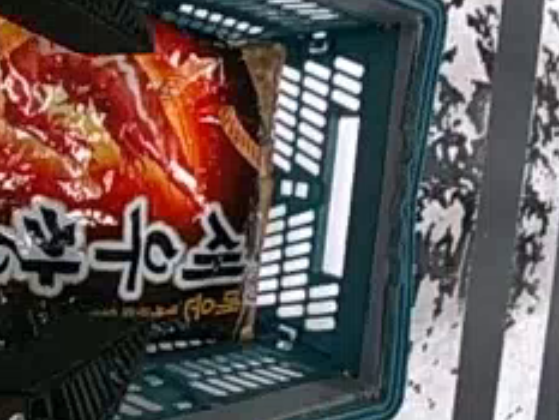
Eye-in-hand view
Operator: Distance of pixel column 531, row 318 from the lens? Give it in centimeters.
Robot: 225.9 centimeters
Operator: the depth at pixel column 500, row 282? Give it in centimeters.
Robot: 205.5 centimeters
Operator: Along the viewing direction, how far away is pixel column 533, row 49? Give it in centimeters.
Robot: 200.8 centimeters
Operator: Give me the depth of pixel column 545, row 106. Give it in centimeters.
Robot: 212.0 centimeters
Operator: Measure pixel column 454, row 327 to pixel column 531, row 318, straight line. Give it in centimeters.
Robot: 61.4 centimeters
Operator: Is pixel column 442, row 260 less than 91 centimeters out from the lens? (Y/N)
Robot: N
